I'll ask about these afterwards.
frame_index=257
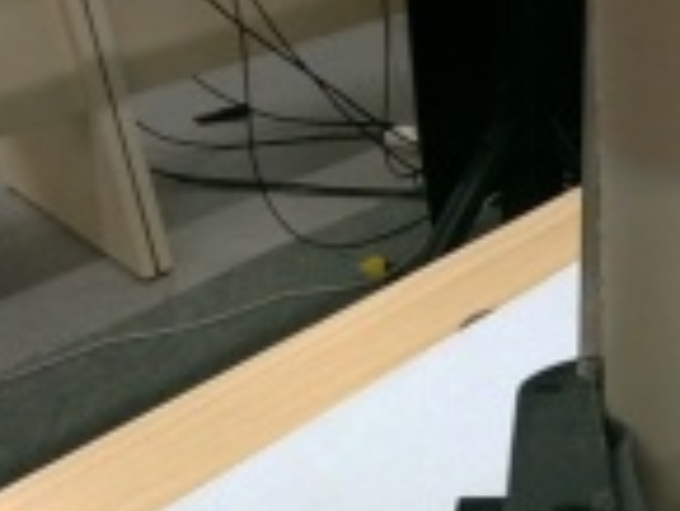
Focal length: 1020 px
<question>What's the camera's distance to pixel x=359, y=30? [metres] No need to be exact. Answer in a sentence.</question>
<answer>From where the picture was taken, pixel x=359, y=30 is about 2.1 metres away.</answer>
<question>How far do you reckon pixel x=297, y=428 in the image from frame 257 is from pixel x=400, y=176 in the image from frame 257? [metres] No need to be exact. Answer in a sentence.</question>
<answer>From pixel x=297, y=428 in the image from frame 257 to pixel x=400, y=176 in the image from frame 257 it is 1.7 metres.</answer>
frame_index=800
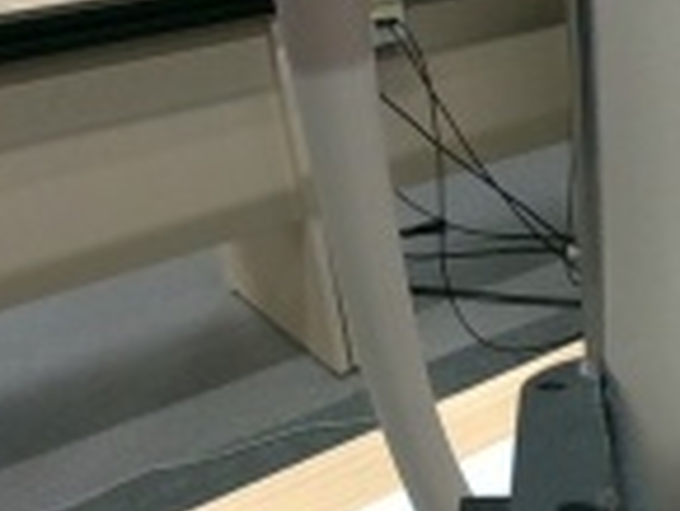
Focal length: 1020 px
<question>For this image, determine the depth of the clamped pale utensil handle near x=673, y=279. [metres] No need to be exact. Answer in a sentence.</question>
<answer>In camera coordinates, the clamped pale utensil handle near x=673, y=279 has a depth of 0.1 metres.</answer>
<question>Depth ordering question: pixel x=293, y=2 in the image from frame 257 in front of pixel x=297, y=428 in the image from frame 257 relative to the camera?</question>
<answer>No</answer>
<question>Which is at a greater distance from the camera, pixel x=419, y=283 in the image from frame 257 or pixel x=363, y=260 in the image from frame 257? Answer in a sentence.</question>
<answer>For pixel x=419, y=283 in the image from frame 257 versus pixel x=363, y=260 in the image from frame 257, the deeper object is pixel x=363, y=260 in the image from frame 257.</answer>
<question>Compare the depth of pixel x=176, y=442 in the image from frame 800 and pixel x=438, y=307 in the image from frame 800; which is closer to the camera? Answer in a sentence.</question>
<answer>Comparing how far pixel x=176, y=442 in the image from frame 800 and pixel x=438, y=307 in the image from frame 800 are from the camera, the nearer is pixel x=176, y=442 in the image from frame 800.</answer>
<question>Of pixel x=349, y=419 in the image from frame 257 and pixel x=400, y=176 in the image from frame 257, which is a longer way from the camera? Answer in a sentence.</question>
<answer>Between pixel x=349, y=419 in the image from frame 257 and pixel x=400, y=176 in the image from frame 257, the one lying at greater depth is pixel x=400, y=176 in the image from frame 257.</answer>
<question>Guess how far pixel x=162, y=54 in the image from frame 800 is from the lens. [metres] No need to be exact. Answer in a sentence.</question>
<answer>The distance between the camera and pixel x=162, y=54 in the image from frame 800 comes out to 1.7 metres.</answer>
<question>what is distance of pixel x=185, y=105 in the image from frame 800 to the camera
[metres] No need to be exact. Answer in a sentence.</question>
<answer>The camera is separated from pixel x=185, y=105 in the image from frame 800 by 1.7 metres.</answer>
